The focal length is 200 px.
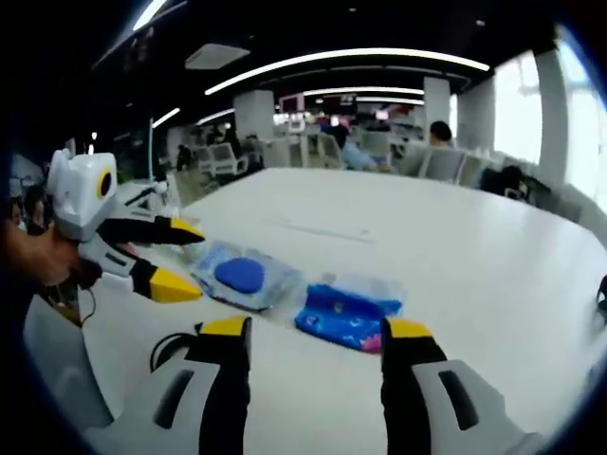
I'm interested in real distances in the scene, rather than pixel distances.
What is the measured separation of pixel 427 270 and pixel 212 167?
3.682 meters

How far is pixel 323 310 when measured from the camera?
26.1 cm

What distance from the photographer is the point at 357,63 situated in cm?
352.5

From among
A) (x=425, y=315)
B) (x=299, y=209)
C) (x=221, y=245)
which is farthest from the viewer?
(x=299, y=209)

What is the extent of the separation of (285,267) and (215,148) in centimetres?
335.1

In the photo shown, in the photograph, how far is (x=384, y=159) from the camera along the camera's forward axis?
273.5 cm

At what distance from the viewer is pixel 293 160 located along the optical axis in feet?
12.312

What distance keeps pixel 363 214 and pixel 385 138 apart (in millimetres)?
2655

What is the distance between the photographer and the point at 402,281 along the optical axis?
1.018ft

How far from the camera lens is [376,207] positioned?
572 millimetres

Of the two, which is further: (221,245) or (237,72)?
(237,72)

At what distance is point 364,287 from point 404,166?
1.786m

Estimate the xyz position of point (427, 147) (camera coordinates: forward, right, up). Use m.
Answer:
(1.332, 0.928, 0.673)

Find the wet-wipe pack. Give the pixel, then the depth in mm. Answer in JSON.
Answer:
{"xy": [245, 277], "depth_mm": 331}

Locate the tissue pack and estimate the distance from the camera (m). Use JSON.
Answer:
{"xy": [349, 313], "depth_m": 0.251}

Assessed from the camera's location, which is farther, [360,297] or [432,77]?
[432,77]

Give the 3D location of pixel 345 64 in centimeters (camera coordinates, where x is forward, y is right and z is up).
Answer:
(370.2, 83.4, 414.4)

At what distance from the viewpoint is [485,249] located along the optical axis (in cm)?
34.6

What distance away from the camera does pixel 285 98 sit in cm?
300.6
